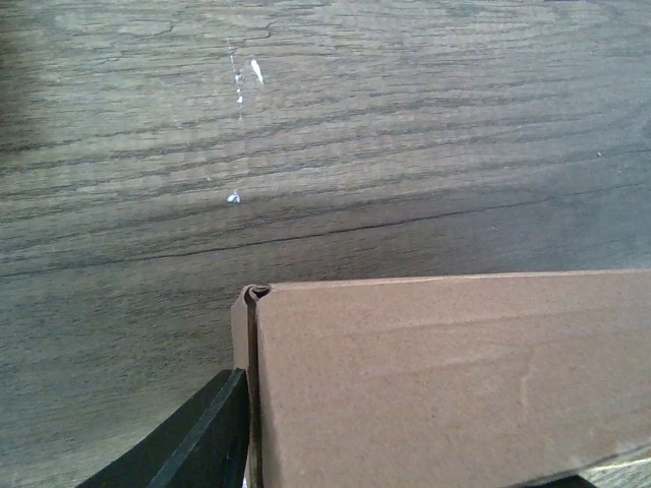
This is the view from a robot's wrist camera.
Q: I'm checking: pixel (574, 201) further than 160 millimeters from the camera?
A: Yes
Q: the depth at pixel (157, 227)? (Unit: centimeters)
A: 16.7 centimeters.
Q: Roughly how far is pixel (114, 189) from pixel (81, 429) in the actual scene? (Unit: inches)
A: Straight line: 3.7 inches.
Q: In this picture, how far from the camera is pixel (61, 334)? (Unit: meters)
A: 0.152 meters or so.
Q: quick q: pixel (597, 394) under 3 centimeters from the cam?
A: No
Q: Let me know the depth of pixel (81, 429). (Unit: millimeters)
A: It's 149 millimeters away.
